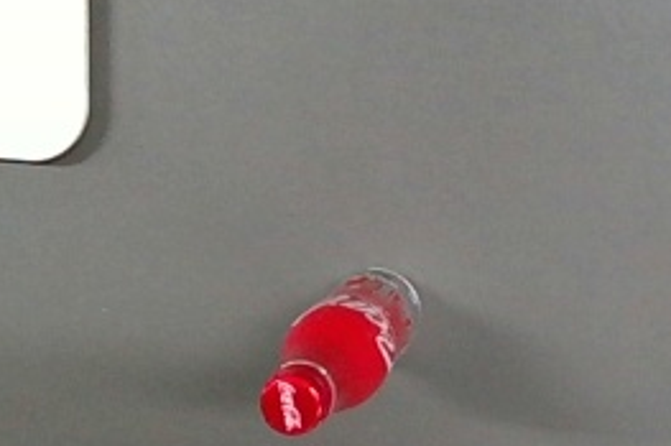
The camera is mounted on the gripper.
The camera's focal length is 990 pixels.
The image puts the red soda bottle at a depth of 446mm.
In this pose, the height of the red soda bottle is 191mm.
